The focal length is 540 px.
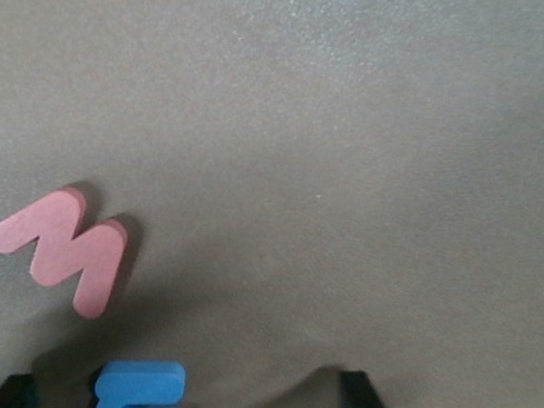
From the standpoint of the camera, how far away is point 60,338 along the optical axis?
5.75 inches

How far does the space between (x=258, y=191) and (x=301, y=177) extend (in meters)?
0.012

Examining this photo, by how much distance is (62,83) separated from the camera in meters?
0.134

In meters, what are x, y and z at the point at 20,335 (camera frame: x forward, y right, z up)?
(0.145, -0.070, -0.037)

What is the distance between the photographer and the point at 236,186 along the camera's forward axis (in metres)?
0.144

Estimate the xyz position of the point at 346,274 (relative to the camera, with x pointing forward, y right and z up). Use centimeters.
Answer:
(15.2, 2.0, -1.9)

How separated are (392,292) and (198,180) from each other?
0.062 m

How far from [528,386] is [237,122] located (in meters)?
0.114

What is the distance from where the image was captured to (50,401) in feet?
0.489

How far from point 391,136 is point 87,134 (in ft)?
0.265

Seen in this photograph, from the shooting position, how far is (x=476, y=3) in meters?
0.143

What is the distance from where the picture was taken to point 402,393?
0.160 metres

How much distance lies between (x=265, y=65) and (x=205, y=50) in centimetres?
1.6

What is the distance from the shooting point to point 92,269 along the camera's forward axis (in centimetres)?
13.6

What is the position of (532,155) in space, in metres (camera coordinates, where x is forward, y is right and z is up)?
(0.152, 0.070, 0.013)

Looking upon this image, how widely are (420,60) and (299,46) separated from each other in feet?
0.105

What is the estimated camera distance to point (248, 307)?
15.0cm

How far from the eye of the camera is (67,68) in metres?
0.134
